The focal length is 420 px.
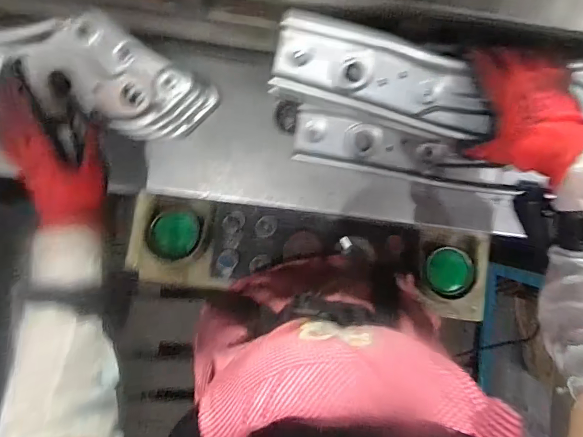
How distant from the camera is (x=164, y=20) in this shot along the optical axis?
0.496 meters

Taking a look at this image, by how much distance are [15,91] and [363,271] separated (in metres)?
0.427

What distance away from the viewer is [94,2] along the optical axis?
473mm

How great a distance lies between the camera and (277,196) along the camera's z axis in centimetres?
53.3

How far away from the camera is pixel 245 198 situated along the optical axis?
53.5cm

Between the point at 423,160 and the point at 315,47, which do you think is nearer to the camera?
the point at 315,47

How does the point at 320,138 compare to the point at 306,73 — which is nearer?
the point at 306,73

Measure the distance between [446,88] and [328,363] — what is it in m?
0.311

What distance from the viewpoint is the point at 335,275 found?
0.533m

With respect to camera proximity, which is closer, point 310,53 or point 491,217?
point 310,53

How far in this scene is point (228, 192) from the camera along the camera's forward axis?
1.751ft

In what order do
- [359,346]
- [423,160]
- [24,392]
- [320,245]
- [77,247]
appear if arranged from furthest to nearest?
[320,245], [423,160], [77,247], [24,392], [359,346]

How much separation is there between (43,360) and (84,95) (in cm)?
27.1

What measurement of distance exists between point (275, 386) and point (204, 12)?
0.415 metres

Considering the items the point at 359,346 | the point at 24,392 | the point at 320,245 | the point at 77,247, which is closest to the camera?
the point at 359,346

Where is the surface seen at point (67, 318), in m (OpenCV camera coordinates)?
(-0.208, 0.093, 0.402)

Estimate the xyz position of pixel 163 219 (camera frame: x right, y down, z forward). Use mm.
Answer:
(-188, 2, 630)

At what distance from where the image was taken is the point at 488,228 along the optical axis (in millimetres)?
524

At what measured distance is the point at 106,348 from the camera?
45.1 cm

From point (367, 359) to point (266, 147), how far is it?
1.035 feet

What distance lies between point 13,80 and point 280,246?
0.379 m

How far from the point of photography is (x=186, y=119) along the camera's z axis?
49.2 centimetres

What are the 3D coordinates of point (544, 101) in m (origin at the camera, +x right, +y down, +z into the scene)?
(0.229, -0.106, 0.368)
